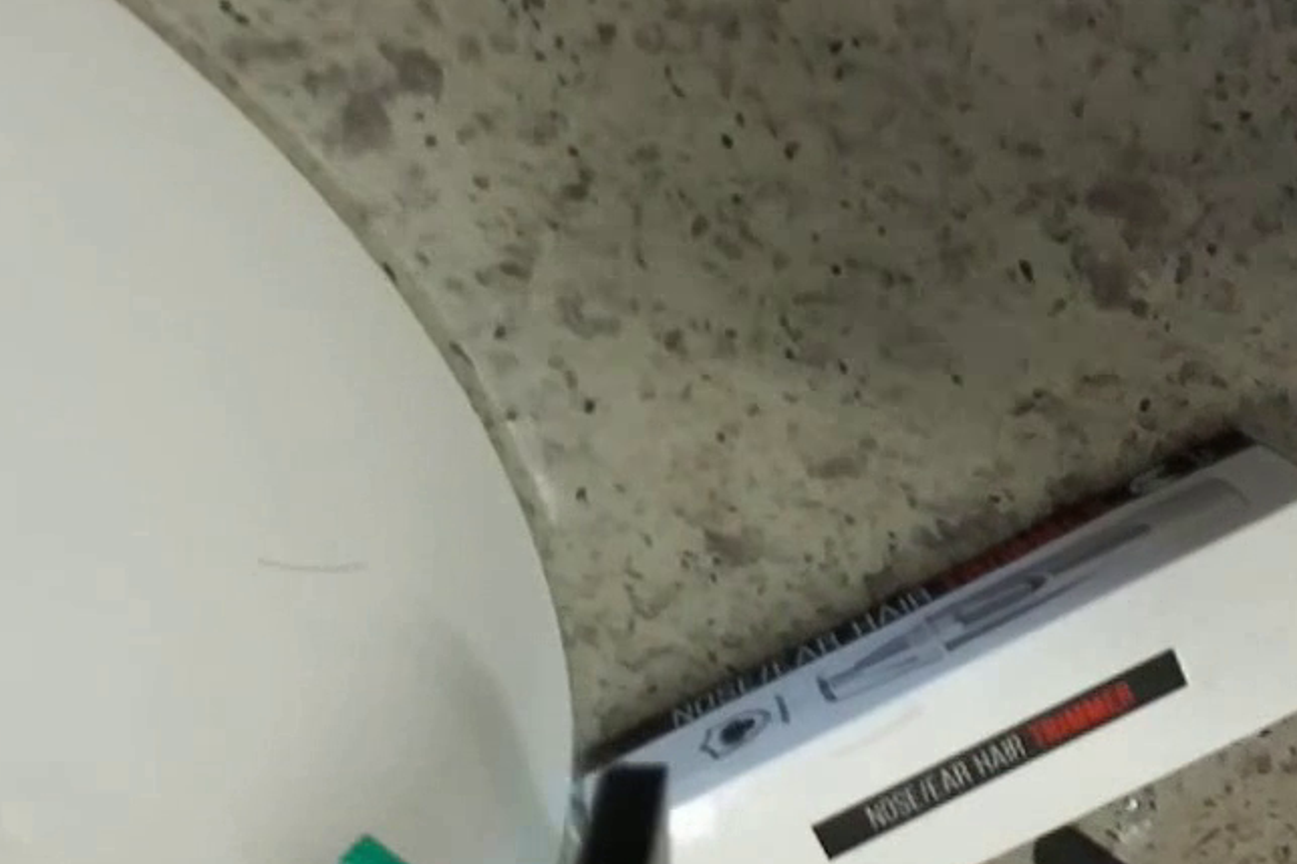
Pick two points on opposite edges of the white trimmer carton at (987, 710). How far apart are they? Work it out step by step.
Physical size ≈ 5.3 cm
Endpoints: (928, 590), (1046, 830)
Size in the image = √((1046 - 928)² + (830 - 590)²) = 267 px
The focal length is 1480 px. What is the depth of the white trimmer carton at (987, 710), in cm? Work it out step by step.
Depth = focal length · physical size / size in the image = 1480 · 5.3 / 267 = 29.4 cm
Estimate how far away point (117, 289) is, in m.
0.27
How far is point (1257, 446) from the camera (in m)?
0.30
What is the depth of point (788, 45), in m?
0.27
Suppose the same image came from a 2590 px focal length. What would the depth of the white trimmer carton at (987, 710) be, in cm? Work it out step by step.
Depth = focal length · physical size / size in the image = 2590 · 5.3 / 267 = 51.4 cm
